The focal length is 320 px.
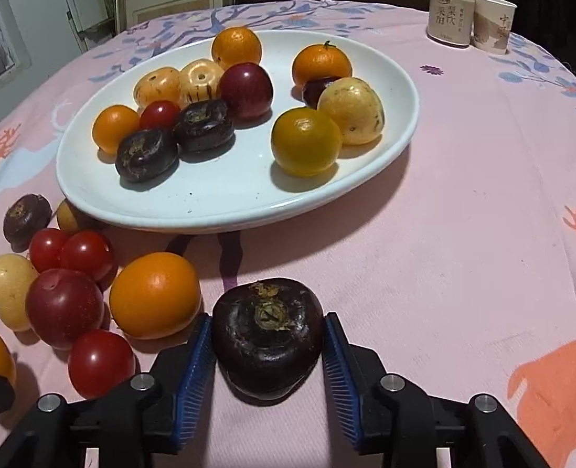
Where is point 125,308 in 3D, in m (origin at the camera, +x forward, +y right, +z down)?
(0.115, -0.064, 0.029)

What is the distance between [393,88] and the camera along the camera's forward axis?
205 millimetres

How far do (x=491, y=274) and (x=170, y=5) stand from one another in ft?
5.06

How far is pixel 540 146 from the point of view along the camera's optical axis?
0.20 meters

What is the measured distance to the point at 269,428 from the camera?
10.5 cm

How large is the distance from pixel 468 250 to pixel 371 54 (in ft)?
0.58

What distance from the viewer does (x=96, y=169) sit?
19.4cm

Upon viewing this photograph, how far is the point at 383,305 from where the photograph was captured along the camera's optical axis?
0.14m

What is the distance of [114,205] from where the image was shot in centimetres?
17.0

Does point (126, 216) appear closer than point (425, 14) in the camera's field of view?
Yes

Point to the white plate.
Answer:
(215, 208)

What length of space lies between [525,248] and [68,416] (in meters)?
0.21

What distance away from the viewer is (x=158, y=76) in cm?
22.6

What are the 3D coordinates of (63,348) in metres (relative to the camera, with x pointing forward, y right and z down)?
(0.110, -0.098, 0.050)

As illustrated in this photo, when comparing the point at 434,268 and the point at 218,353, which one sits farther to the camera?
the point at 434,268

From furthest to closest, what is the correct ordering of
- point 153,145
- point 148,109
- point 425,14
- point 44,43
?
1. point 44,43
2. point 425,14
3. point 148,109
4. point 153,145

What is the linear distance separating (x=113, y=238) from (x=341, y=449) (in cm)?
16.1

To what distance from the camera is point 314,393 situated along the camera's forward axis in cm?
11.3
